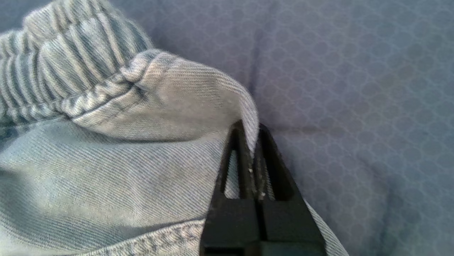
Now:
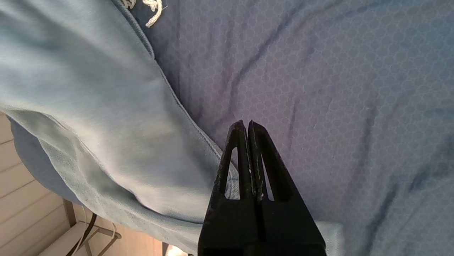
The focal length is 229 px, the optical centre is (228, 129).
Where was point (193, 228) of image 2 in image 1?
out of view
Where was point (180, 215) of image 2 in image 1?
out of view
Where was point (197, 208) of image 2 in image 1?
out of view
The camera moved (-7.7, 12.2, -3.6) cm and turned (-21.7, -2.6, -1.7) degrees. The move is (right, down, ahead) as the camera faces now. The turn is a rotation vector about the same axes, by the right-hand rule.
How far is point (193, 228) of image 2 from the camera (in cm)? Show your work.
In image 1: out of view, so can't triangulate
Depth ≈ 19.7 cm
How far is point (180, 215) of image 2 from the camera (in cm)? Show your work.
In image 1: out of view, so can't triangulate
Depth ≈ 20.0 cm
